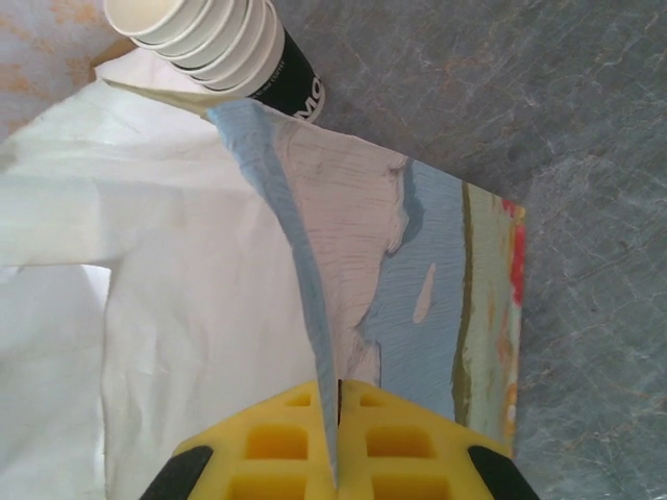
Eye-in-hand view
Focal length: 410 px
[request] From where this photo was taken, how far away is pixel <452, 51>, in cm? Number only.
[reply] 36.4
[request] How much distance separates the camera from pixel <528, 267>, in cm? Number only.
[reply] 31.3
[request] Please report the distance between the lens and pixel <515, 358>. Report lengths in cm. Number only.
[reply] 30.4
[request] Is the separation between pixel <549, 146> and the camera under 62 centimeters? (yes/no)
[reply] yes
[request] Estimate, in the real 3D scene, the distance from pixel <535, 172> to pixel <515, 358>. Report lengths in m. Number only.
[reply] 0.146
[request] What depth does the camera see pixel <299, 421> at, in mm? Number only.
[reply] 72
